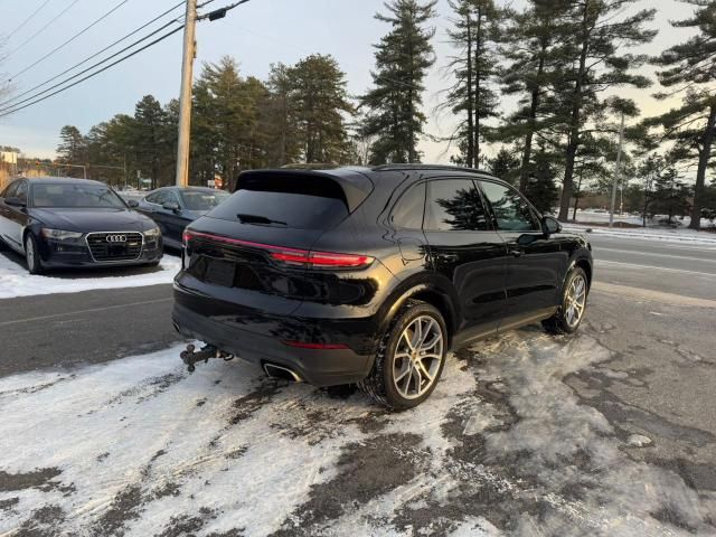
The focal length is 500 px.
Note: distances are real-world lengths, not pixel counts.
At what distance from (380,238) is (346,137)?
5060 centimetres

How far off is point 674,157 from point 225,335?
141 ft

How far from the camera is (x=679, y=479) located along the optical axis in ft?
8.91

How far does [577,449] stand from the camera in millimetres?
2996

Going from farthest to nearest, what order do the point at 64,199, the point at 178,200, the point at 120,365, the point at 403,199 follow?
the point at 178,200, the point at 64,199, the point at 120,365, the point at 403,199

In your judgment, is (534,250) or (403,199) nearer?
(403,199)

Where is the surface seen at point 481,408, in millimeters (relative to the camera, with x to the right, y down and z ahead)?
(862, 979, 3502)

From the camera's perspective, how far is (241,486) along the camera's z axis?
8.25 ft

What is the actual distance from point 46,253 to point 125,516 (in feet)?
20.1

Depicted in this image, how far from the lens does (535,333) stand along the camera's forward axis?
5.35m

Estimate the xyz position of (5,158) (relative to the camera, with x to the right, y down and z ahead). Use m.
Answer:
(-18.54, -5.79, 26.39)

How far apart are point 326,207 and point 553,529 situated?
6.89 feet

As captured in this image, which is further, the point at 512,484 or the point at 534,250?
the point at 534,250

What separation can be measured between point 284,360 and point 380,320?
2.04 feet

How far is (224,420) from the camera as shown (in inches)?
125

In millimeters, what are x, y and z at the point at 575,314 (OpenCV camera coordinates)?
(2379, 508, 5492)

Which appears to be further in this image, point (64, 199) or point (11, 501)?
point (64, 199)

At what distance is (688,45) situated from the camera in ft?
111

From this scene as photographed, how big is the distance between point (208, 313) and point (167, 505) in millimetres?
1254

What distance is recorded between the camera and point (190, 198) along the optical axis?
10711mm

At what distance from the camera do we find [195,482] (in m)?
2.53

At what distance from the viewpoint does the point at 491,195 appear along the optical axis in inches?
170

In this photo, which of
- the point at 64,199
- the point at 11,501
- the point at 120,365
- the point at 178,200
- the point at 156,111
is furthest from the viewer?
the point at 156,111
